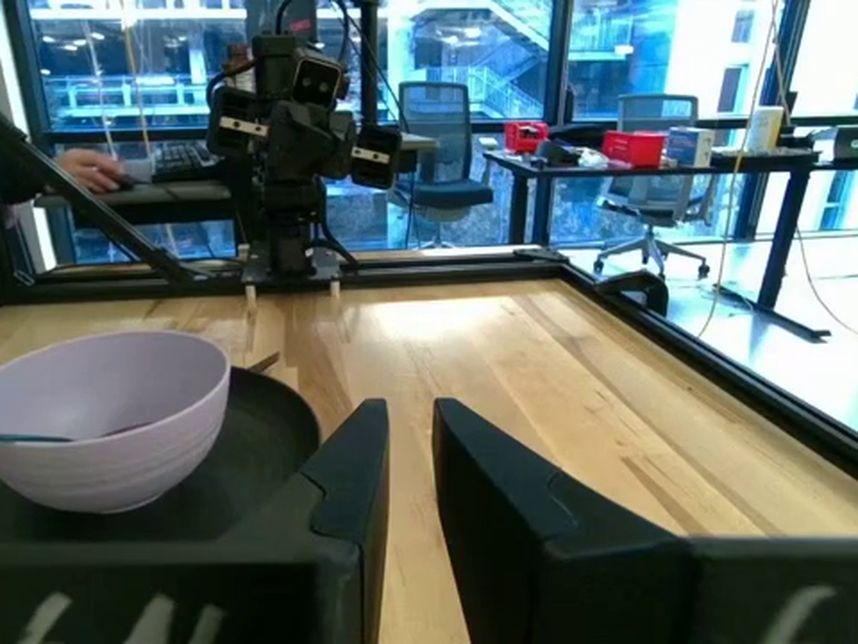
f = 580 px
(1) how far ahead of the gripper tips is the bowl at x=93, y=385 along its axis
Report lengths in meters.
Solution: The gripper's remaining advance to be level with the bowl at x=93, y=385 is 0.264 meters.
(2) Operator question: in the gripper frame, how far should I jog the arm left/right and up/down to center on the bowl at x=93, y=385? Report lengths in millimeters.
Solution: In the gripper's own frame, pointing the fingers straight at the bowl at x=93, y=385 calls for a shift of 197 millimeters to the left and 126 millimeters down.
